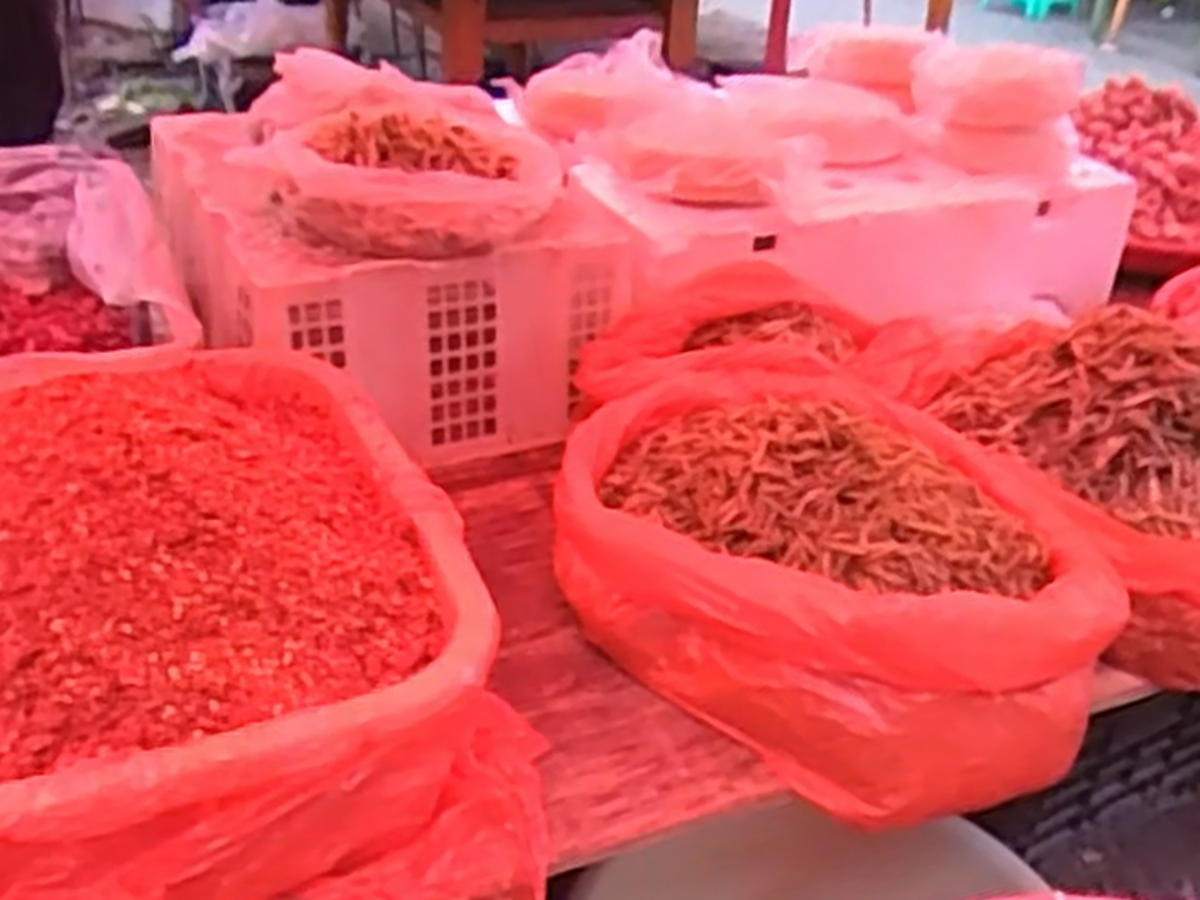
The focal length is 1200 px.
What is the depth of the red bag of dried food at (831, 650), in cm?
80.4
